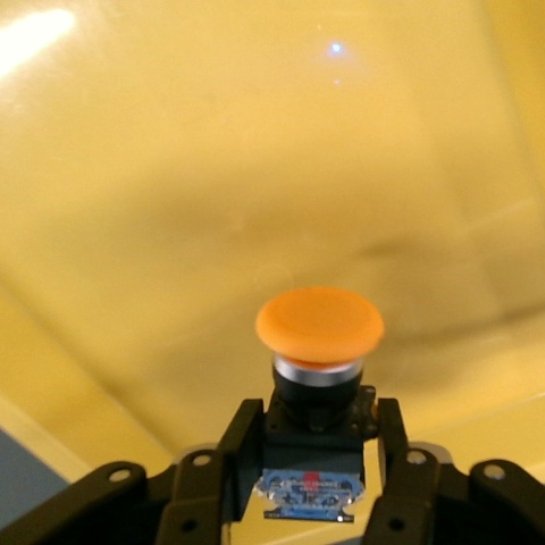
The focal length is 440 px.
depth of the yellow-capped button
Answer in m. 0.133
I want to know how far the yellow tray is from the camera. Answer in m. 0.159
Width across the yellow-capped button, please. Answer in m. 0.039
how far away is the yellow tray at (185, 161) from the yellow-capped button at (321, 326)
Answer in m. 0.080
